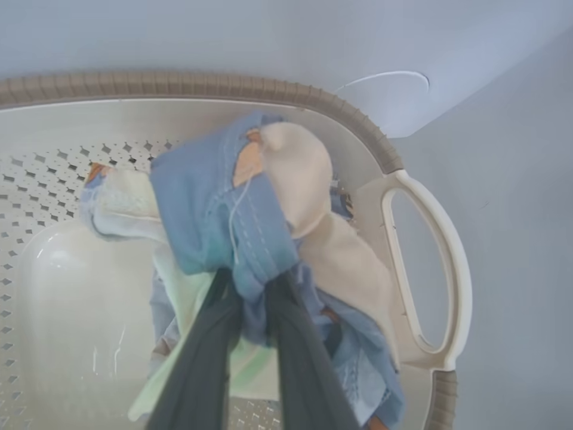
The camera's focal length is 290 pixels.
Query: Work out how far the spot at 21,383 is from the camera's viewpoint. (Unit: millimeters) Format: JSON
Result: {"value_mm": 199}
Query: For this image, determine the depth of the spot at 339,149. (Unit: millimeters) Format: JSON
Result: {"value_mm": 169}
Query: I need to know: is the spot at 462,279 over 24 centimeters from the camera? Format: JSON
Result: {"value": false}
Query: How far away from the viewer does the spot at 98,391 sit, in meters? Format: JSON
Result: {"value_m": 0.217}
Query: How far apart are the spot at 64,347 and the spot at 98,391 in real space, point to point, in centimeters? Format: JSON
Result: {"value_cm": 4.4}
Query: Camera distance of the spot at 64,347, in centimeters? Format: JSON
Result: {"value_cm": 21.4}
